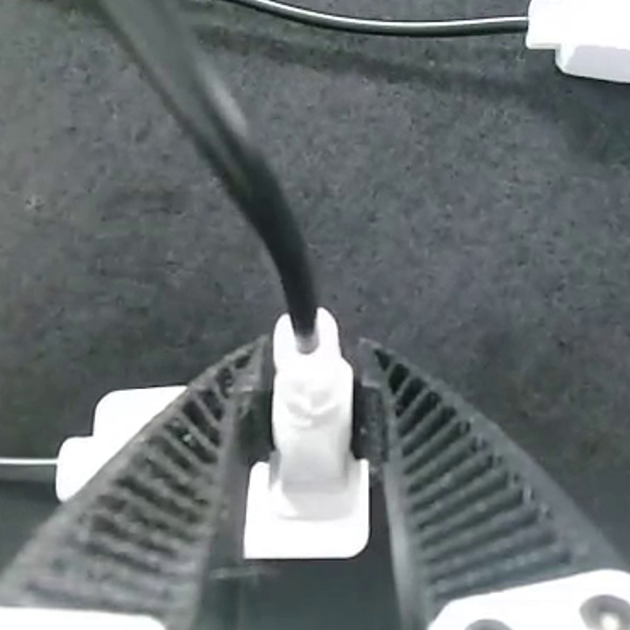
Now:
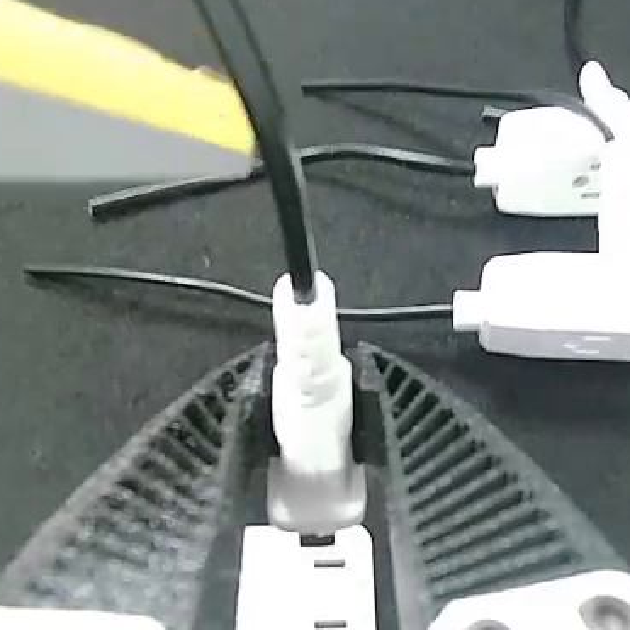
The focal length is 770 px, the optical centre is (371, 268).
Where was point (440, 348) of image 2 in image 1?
[506, 70]
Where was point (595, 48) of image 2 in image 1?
out of view
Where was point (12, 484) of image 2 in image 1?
[10, 235]
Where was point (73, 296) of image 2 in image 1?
[51, 4]
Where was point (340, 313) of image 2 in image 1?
[381, 27]
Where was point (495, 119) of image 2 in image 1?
out of view
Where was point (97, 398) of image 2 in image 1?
[95, 134]
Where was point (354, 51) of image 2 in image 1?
out of view
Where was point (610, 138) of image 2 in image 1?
out of view
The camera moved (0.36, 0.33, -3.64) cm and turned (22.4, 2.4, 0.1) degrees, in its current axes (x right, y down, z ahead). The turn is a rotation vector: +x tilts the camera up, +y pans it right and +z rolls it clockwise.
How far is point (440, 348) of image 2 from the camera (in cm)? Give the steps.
Match in image 1: (506, 70)
Lens distortion: small
Corrected for the turn = (506, 70) rotated by (-22.4, -2.4, -0.1) degrees = (470, 376)
Disparity in x = 470 - 440 = 30 px
Pixels from centre = 470 - 371 = 99 px
Depth = (focal length · move right - pixels from centre · move ahead) / disparity = (770 · 0.36 - 99 · (-3.64)) / 30 = (277.2 - (-360.36)) / 30 = 637.56 / 30 = 21.3 cm
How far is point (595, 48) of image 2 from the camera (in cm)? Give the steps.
Match in image 1: out of view, so can't triangulate
Depth by eye ≈ 30.3 cm
